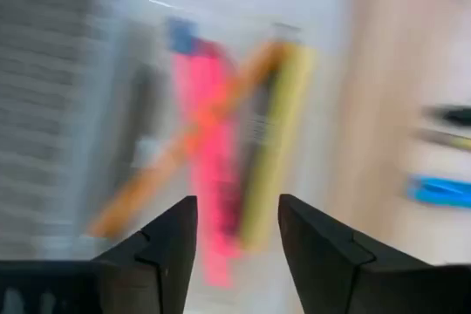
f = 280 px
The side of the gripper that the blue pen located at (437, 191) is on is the right.
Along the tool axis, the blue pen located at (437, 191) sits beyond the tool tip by 6 cm.
